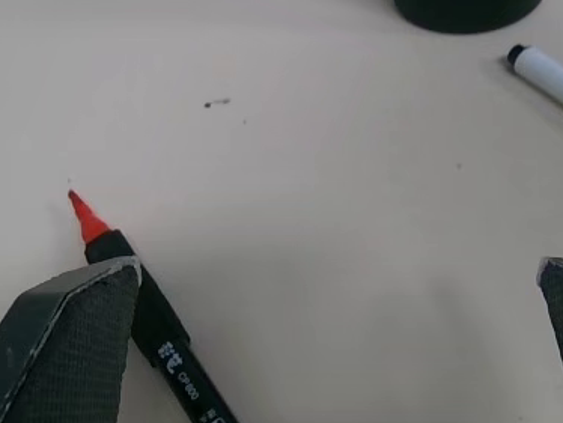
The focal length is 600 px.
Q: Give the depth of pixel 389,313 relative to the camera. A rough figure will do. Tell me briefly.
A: Depth: 15 centimeters.
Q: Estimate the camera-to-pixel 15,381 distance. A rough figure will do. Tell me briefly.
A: Looks like 6 centimeters.
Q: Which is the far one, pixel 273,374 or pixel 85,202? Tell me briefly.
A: I think pixel 85,202.
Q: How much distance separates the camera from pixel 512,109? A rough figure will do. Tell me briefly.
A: 19 centimeters, roughly.
